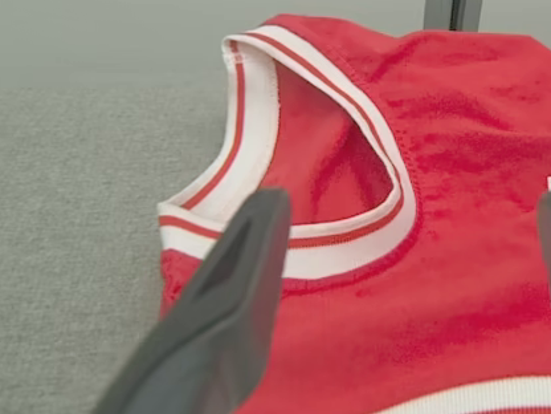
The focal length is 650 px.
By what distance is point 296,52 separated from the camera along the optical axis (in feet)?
0.994

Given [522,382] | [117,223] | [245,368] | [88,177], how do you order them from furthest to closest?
[88,177]
[117,223]
[522,382]
[245,368]

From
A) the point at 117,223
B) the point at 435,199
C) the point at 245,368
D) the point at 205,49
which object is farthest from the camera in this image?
the point at 205,49

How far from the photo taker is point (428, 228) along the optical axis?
0.810ft

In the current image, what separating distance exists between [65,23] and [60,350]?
53.9 centimetres

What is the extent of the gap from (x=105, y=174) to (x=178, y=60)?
420 mm

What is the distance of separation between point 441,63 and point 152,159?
14.4cm

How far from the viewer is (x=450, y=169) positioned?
0.875ft

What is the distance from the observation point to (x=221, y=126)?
13.80 inches

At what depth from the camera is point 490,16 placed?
669 millimetres

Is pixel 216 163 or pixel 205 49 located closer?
pixel 216 163

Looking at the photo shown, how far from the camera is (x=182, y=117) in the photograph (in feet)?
1.204

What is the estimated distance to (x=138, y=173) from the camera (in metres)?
0.318

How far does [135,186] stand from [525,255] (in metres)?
0.174

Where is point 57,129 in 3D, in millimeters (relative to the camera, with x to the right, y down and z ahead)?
(-109, -41, 363)

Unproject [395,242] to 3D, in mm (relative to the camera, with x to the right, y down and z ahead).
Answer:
(43, 13, 236)

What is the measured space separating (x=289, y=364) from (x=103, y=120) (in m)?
0.217

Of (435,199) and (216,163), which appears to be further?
(216,163)

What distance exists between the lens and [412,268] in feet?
0.753

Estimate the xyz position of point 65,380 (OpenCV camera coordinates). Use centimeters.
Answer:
(-6.4, 5.4, 22.7)

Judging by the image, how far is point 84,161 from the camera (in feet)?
1.093

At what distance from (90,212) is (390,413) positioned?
0.546 feet

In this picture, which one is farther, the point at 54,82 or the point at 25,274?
the point at 54,82
